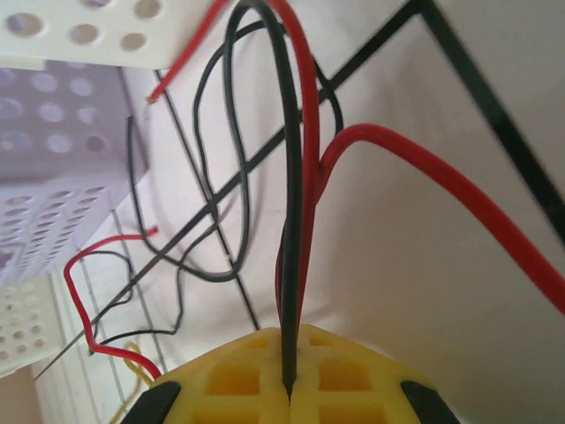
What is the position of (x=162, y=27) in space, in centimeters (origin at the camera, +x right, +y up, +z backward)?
(-4.2, 6.5, -12.0)

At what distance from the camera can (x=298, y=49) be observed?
69mm

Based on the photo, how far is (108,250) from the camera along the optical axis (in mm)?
237

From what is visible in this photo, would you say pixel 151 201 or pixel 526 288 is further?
pixel 151 201

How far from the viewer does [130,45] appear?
12.1 cm

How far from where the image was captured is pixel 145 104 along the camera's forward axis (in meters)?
0.169

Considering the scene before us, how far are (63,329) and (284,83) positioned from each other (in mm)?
428

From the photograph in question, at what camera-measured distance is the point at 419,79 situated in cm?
7.6

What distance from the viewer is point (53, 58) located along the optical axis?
11.1 centimetres

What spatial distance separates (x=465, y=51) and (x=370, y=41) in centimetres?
2.3

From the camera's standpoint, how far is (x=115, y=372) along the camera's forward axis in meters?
0.267

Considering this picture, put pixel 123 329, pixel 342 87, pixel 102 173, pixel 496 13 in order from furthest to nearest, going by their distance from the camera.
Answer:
pixel 123 329 → pixel 102 173 → pixel 342 87 → pixel 496 13

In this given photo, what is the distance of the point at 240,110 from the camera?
0.120 m

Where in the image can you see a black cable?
[289,265]

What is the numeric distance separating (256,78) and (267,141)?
0.021 metres

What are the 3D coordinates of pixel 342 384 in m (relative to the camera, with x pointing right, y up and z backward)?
(0.012, -0.035, -0.072)

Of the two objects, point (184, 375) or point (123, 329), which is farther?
point (123, 329)

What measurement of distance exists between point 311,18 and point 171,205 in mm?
104
